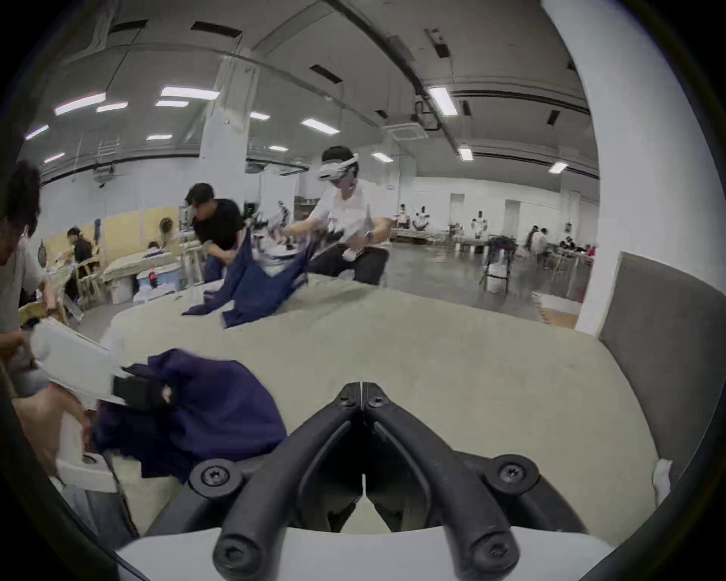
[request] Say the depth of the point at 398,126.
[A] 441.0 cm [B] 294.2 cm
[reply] A
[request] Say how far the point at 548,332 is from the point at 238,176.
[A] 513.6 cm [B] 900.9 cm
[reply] A
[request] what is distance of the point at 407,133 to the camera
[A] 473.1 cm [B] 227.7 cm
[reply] A
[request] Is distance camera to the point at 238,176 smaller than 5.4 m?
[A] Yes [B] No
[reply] A
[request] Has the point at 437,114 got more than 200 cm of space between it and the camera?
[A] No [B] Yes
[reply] B
